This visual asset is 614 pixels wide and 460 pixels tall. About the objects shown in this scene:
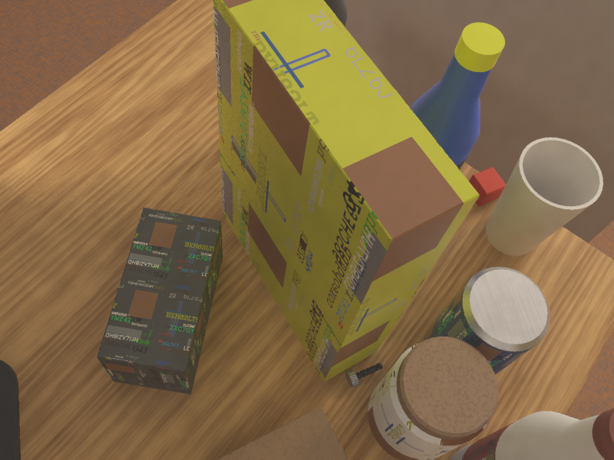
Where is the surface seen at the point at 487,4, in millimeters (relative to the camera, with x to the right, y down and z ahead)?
(259, -322, 897)

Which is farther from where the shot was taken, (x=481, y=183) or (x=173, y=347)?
(x=481, y=183)

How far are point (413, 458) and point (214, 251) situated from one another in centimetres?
22.9

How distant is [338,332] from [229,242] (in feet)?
0.629

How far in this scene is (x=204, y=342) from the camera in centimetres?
54.8

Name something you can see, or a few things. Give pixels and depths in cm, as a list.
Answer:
- box (327, 176): 33.8 cm
- jar (433, 399): 42.8 cm

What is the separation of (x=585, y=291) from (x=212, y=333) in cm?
35.9

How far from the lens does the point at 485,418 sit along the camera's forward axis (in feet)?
1.396

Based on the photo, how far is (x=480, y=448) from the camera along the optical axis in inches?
17.72

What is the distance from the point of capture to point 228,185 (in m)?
0.540

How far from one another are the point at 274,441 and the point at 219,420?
0.212 feet

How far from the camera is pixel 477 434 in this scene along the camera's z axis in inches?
17.29

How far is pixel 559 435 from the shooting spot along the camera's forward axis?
36.2 cm

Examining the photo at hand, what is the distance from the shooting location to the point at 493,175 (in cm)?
63.0

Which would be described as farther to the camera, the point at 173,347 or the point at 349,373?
the point at 349,373

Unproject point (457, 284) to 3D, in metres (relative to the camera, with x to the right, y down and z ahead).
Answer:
(0.144, 0.052, 0.597)

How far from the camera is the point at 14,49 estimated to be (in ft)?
5.557

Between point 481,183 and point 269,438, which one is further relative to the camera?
point 481,183
